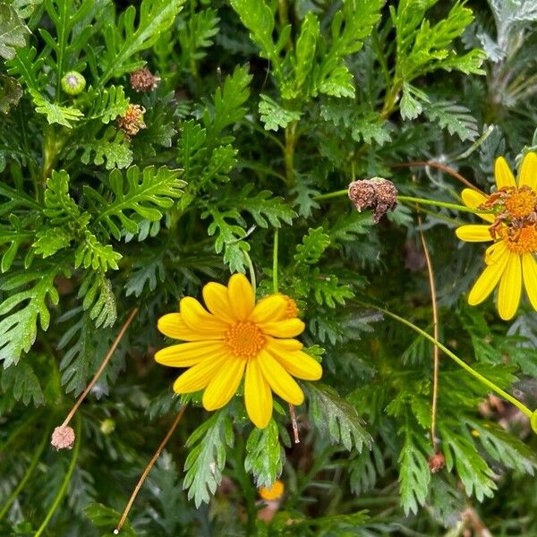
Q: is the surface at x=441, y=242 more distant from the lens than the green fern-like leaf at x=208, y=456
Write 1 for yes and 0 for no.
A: 1
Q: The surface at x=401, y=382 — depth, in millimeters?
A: About 412 mm.
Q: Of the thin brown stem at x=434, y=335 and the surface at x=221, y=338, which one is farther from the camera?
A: The thin brown stem at x=434, y=335.
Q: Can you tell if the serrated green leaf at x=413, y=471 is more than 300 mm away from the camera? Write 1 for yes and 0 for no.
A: 1
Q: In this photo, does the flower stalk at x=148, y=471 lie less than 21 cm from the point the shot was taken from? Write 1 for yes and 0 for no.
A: 0
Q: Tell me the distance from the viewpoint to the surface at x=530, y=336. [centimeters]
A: About 42 cm.
